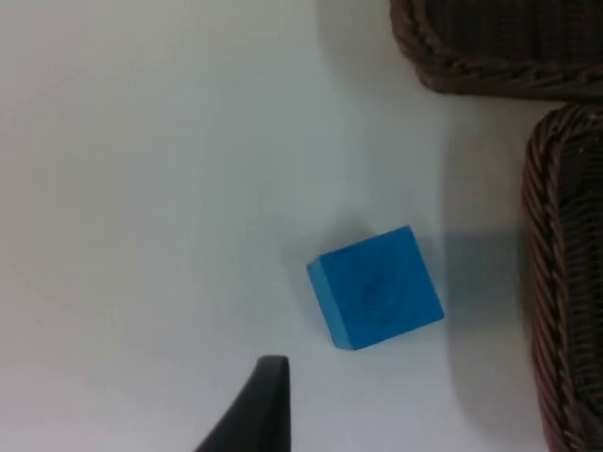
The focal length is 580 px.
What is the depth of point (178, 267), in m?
0.32
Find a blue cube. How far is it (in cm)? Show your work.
Position in the image: (376, 288)
Opposite edges: (356, 243), (392, 336)
Apparent size = √((392 - 356)² + (336 - 243)²) = 100 px
True size ≈ 4.8 cm
Distance = focal length · true size / apparent size = 580 · 4.8 / 100 = 27.8 cm
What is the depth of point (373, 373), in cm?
31.9
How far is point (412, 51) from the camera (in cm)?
28.4
